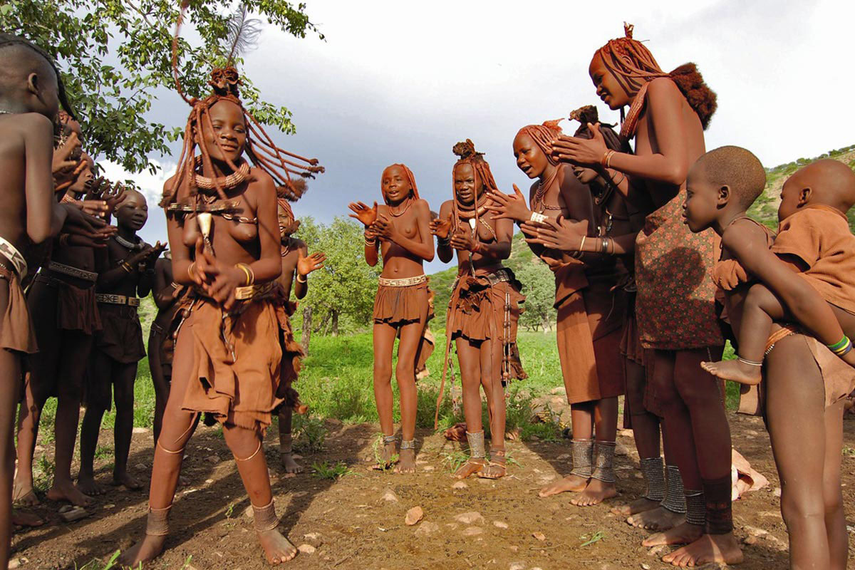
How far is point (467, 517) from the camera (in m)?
3.215
